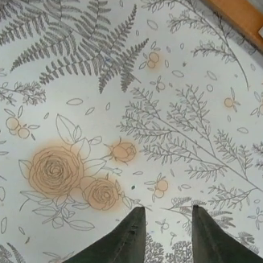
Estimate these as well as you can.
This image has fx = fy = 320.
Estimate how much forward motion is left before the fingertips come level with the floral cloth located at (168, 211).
around 74 mm
